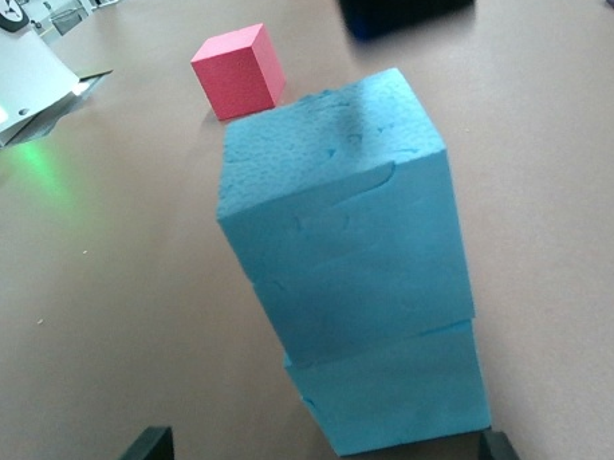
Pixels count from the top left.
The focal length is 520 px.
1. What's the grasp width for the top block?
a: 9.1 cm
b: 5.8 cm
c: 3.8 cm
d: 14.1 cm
b
